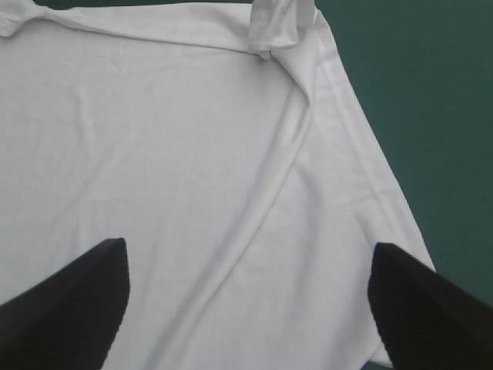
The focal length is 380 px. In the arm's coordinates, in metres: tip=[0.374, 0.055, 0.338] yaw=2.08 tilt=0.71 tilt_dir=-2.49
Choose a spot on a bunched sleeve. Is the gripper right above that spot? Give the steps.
Bunched sleeve: pixel (277, 23)
Going straight down, the gripper lands at: (277, 291)
Error right in the picture ≈ 0.005 m
Error up in the picture ≈ 0.250 m
Picture right, in the arm's axes = (cos(yaw), sin(yaw)) = (cos(2.08), sin(2.08)) = (-0.487, 0.873)
Picture up, in the arm's axes = (-sin(yaw), cos(yaw)) = (-0.873, -0.487)
Move = error right × picture right + error up × picture up = 0.005 × (-0.487, 0.873) + 0.250 × (-0.873, -0.487) = (-0.221, -0.117) m
Goal = tip + move = (0.374, 0.055) + (-0.221, -0.117) = (0.153, -0.062) m
Length of the move = √((-0.221)² + (-0.117)²) = 0.250 m
Lined up (within 0.02 m)? 0.250 ≥ 0.02, so no
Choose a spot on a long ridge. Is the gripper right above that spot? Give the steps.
Long ridge: pixel (269, 186)
Going straight down, the gripper lands at: (277, 291)
Error right in the picture ≈ -0.006 m
Error up in the picture ≈ 0.103 m
Picture right, in the arm's axes = (cos(yaw), sin(yaw)) = (cos(2.08), sin(2.08)) = (-0.487, 0.873)
Picture up, in the arm's axes = (-sin(yaw), cos(yaw)) = (-0.873, -0.487)
Move = error right × picture right + error up × picture up = -0.006 × (-0.487, 0.873) + 0.103 × (-0.873, -0.487) = (-0.087, -0.055) m
Goal = tip + move = (0.374, 0.055) + (-0.087, -0.055) = (0.287, 0.000) m
Length of the move = √((-0.087)² + (-0.055)²) = 0.103 m
Lined up (within 0.02 m)? 0.103 ≥ 0.02, so no
